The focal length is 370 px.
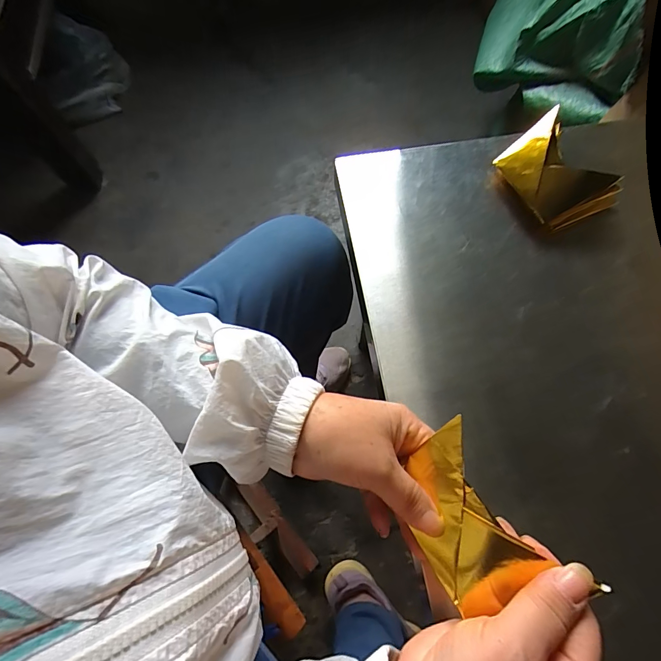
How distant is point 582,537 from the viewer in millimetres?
269

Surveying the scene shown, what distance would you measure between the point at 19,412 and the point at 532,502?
12.62 inches

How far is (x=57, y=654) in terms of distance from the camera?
0.394 feet

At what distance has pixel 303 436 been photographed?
0.721ft

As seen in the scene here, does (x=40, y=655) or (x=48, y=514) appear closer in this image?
(x=40, y=655)

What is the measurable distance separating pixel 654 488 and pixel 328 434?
263mm

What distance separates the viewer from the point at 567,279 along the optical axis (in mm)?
346

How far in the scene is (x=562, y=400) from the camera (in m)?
0.307

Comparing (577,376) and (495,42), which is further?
(495,42)

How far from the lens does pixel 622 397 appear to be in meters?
0.304

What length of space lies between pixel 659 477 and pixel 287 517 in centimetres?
58.3

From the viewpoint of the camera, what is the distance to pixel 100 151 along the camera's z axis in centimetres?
114.1

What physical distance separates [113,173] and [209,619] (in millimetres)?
1290

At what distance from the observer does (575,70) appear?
726 mm

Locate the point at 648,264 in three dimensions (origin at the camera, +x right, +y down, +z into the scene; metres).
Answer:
(0.297, -0.061, 0.348)

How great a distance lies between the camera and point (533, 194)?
35.8cm

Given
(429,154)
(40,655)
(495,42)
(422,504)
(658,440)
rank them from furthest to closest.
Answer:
(495,42) > (429,154) > (658,440) > (422,504) > (40,655)

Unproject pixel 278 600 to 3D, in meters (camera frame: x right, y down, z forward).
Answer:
(-0.054, 0.282, 0.390)

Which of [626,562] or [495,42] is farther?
[495,42]

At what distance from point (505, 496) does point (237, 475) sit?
0.199 m

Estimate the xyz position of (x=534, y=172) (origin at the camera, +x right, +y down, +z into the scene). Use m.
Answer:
(0.196, -0.152, 0.359)

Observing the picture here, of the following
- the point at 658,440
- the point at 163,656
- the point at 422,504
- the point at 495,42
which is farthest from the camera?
the point at 495,42

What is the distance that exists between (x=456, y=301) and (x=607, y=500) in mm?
189
